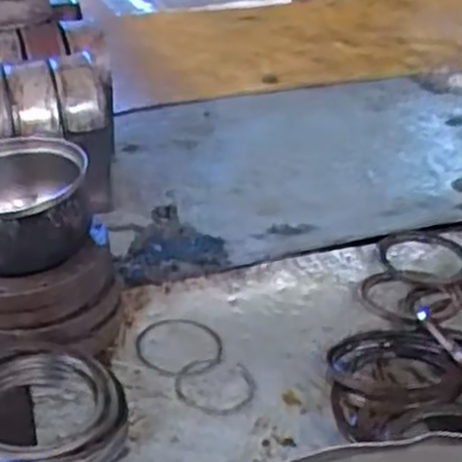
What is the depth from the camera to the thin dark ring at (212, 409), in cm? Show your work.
Edge pixels: (175, 392), (256, 387)
Actual span across the view ≈ 11.1 cm
Span in the image = √((256 − 175)² + (392 − 387)²) = 81 px
Focal length ≈ 760 px
Distance from the camera = focal length × actual span ÷ span in the image = 760 × 11.1 ÷ 81 = 104.1 cm
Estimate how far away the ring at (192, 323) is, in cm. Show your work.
Edge pixels: (135, 350), (222, 343)
Actual span across the view ≈ 12.5 cm
Span in the image = √((222 − 135)² + (350 − 343)²) = 87 px
Distance from the camera = focal length × actual span ÷ span in the image = 760 × 12.5 ÷ 87 = 109.2 cm
